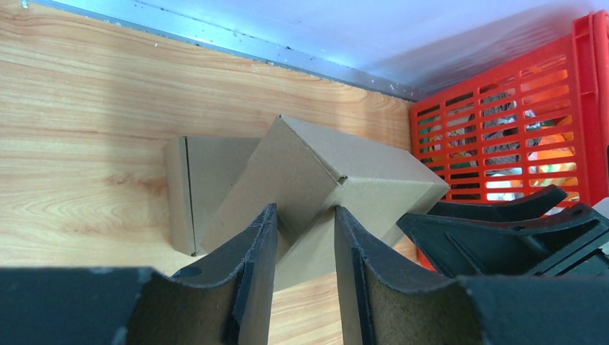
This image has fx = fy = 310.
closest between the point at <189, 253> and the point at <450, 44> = point at <189, 253>
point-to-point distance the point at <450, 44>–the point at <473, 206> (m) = 0.237
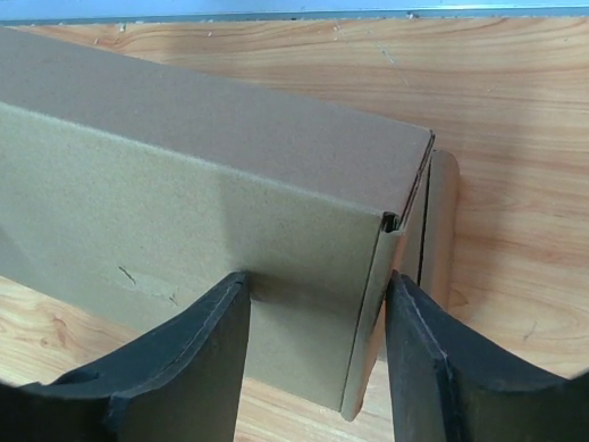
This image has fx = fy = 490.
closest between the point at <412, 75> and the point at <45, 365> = point at <412, 75>
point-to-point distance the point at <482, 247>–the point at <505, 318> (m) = 0.037
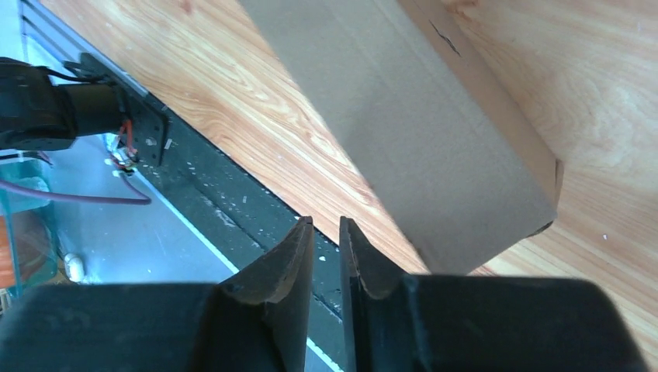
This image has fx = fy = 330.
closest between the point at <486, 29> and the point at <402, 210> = point at <402, 210>
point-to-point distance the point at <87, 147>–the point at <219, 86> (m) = 0.358
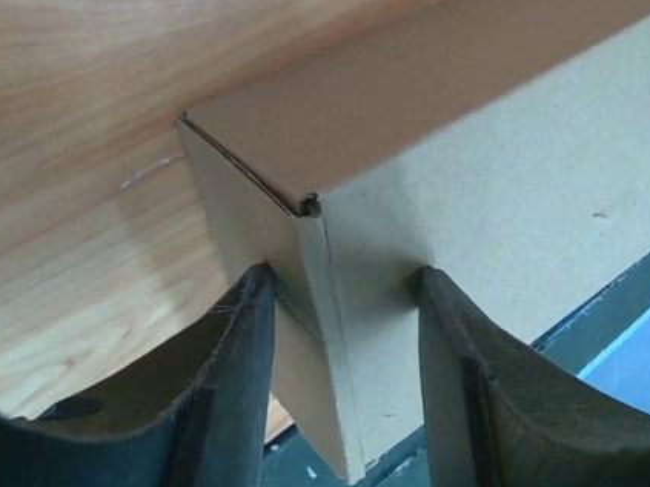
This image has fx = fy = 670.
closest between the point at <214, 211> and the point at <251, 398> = point at <251, 398>
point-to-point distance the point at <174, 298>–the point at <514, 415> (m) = 0.121
